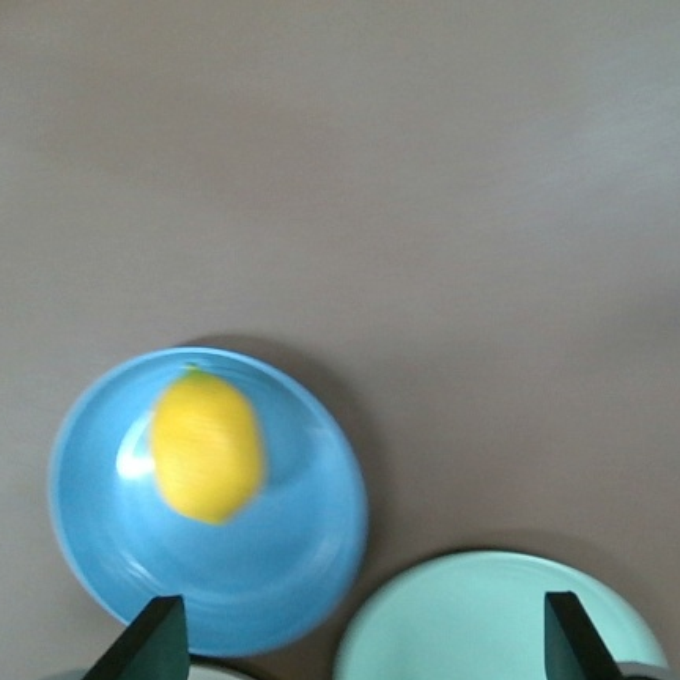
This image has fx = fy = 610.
Question: Suppose the arm on whichever side of the frame is closer handles the lemon. Is that the right-side arm? Return JSON.
Answer: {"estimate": "no"}

Question: Should an alarm that triggers when the lemon is right of the gripper in the camera view stay silent? Return JSON.
Answer: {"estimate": "yes"}

